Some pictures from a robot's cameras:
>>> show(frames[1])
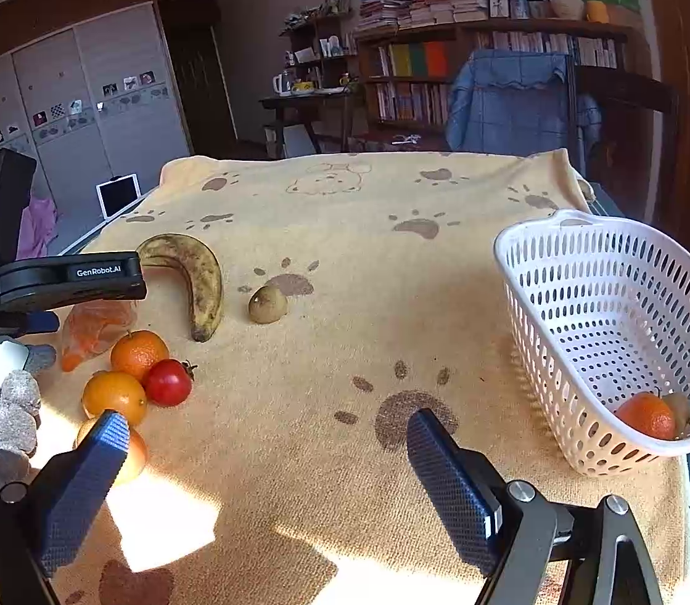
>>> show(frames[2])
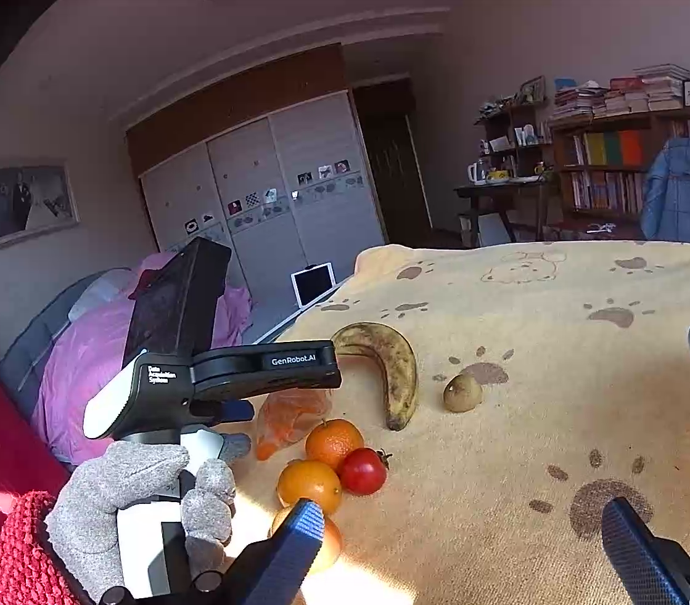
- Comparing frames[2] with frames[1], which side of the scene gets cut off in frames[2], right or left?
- Right.
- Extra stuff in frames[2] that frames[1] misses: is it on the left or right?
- Left.
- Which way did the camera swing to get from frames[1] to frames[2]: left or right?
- Left.
